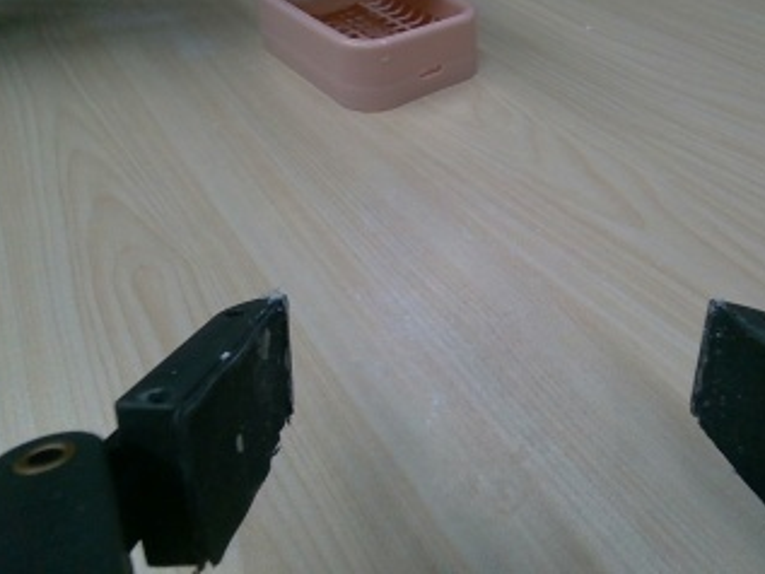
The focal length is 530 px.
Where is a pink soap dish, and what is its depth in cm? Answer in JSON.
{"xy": [387, 49], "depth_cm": 24.9}
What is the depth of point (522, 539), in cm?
12.9
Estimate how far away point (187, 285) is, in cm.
18.5
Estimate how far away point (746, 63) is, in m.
0.301
